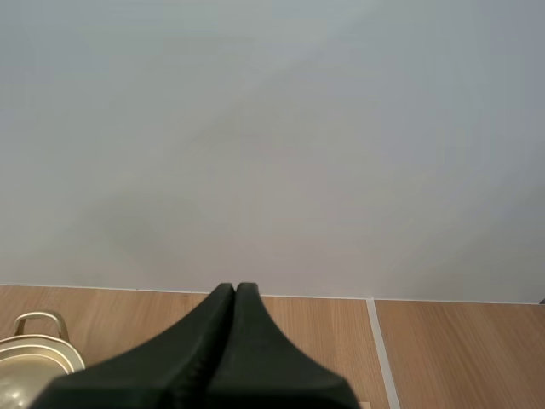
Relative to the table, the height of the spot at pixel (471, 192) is 0.211 m.
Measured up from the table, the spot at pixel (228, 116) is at 0.292 m.
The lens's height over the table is 0.418 m.
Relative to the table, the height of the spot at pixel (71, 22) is 0.366 m.
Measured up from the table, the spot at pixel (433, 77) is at 0.332 m.
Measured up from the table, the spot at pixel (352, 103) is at 0.308 m.
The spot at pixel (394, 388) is 0.000 m above the table.
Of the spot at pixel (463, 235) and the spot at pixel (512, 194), the spot at pixel (463, 235) is lower.
